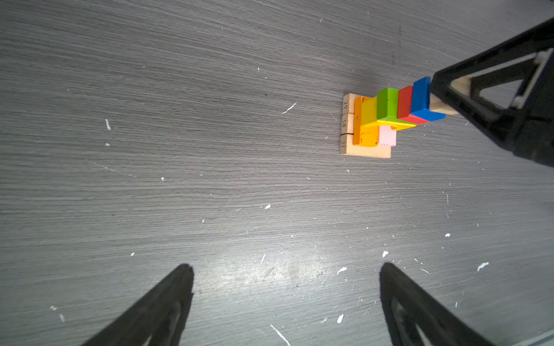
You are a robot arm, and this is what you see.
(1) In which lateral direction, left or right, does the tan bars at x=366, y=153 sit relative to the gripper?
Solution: That's right.
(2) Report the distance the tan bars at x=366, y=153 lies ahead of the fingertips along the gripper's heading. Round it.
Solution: About 0.18m, forward only.
